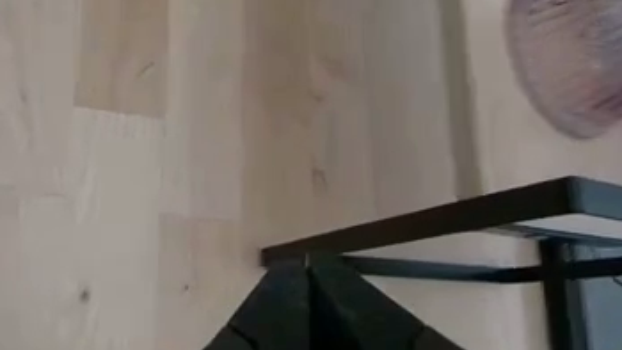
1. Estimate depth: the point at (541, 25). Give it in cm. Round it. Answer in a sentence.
From the look of it, the point at (541, 25) is 23 centimetres from the camera.
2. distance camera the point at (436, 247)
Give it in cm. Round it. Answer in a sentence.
The point at (436, 247) sits 40 centimetres from the camera.
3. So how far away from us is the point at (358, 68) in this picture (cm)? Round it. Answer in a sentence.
The point at (358, 68) lies at roughly 40 centimetres from the camera.
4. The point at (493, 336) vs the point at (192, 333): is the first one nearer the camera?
no
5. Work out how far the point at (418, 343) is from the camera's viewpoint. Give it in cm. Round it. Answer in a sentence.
The camera sees the point at (418, 343) at a depth of 7 centimetres.
